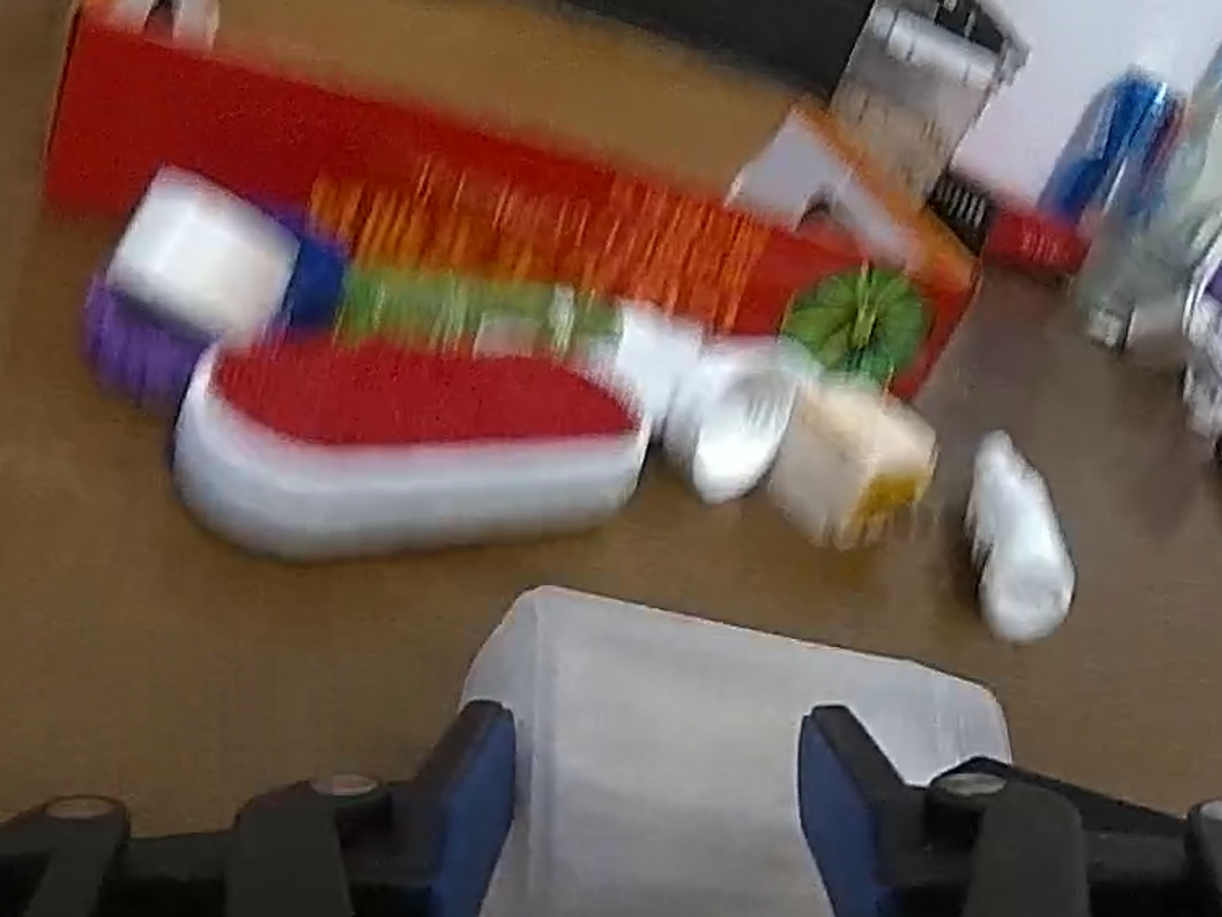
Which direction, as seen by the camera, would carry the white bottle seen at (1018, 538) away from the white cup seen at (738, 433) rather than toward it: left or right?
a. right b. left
a

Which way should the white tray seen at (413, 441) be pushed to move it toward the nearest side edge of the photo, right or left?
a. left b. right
a

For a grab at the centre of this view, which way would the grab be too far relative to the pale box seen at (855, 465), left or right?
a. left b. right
a

